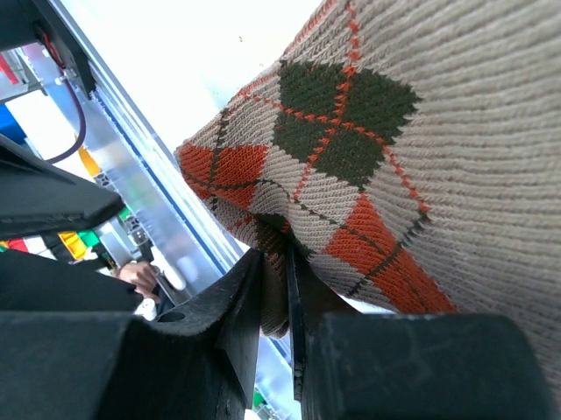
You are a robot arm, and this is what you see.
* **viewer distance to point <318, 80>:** 7 centimetres
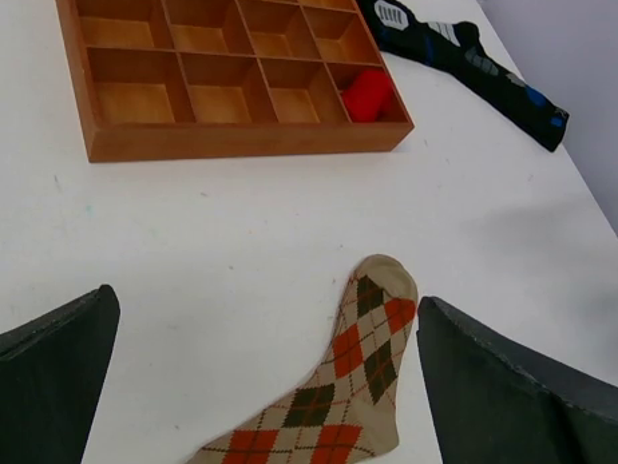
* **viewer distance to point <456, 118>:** 72 centimetres
